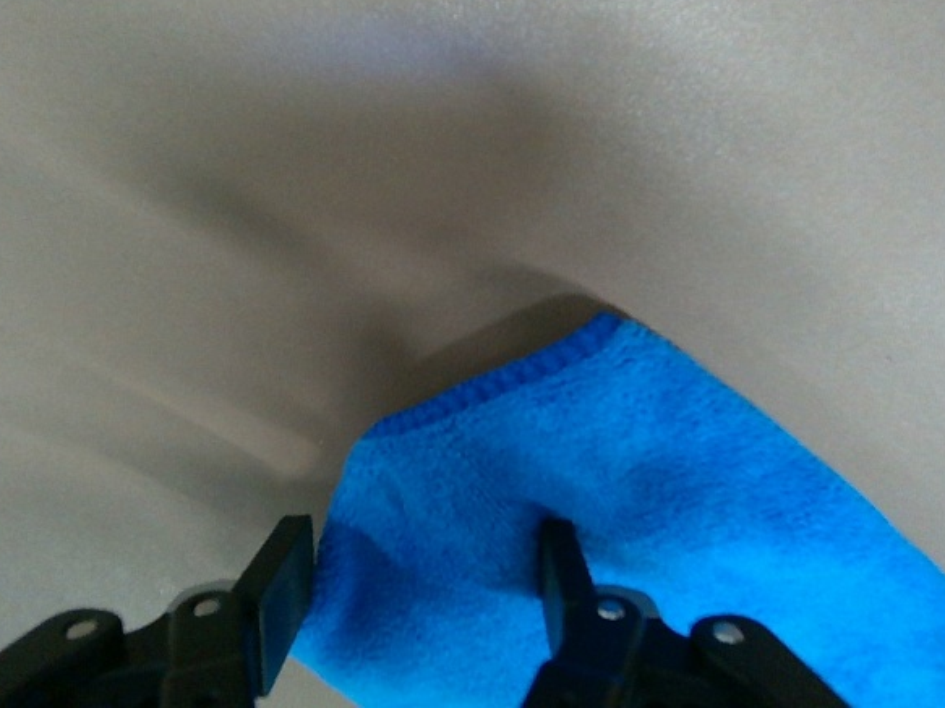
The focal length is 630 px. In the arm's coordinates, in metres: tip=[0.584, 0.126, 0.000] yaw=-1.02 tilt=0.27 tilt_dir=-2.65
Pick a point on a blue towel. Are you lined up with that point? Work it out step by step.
Blue towel: pixel (701, 509)
Spot straight below the gripper: (431, 549)
Offset right in the image ≈ 0.063 m
Offset up in the image ≈ 0.021 m
Image right, in the arm's axes = (cos(yaw), sin(yaw)) = (cos(-1.02), sin(-1.02)) = (0.523, -0.852)
Image up, in the arm's axes = (-sin(yaw), cos(yaw)) = (0.852, 0.523)
Move = offset right · image right + offset up · image up = 0.063 · (0.523, -0.852) + 0.021 · (0.852, 0.523) = (0.051, -0.043) m
New position = tip + move = (0.584, 0.126) + (0.051, -0.043) = (0.635, 0.083) m
Distance to move = √(0.051² + (-0.043)²) = 0.067 m
Lined up (within 0.02 m)? 0.067 ≥ 0.02, so no
